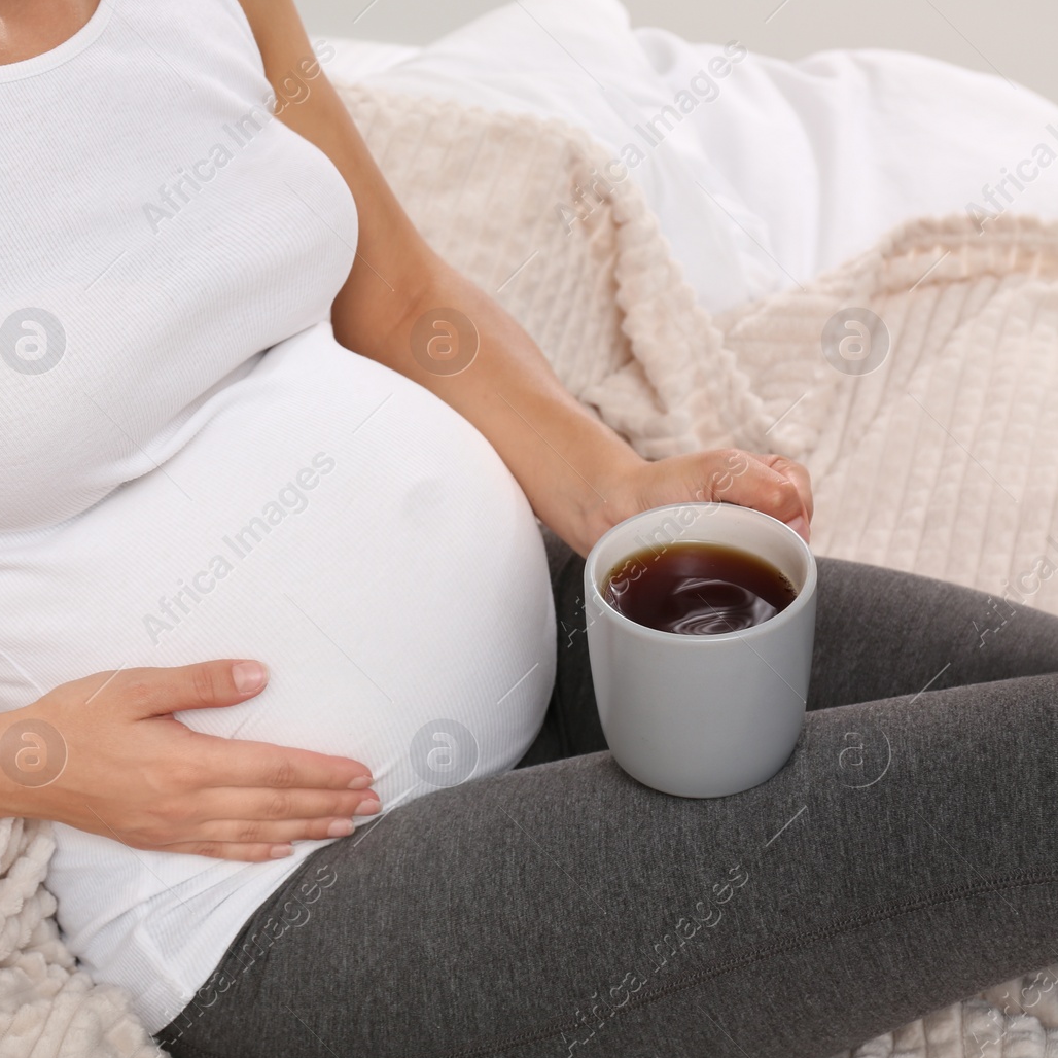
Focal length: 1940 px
[request] Say how far point 219,245 is from the gray ceramic mug near 702,677. (in millimeters) Leave out the unit.
[reply] 298
[request] Distance of the gray ceramic mug near 702,677 from the lens in millimeters? Leave out the unit.
[reply] 721
[request] Check whether the distance from the camera to point 610,565 is below 1600 mm.
[reply] yes
[request] what is distance of point 165,891 to the camera
(in millimeters) Leave out the unit.
[reply] 852
[request] Give the depth of point 219,245 relative to the camera. (in millimeters) Leave out the unit.
[reply] 871
[request] How far back from the lens is point 383,297 in millimeters? Leave out the unit.
[reply] 1057
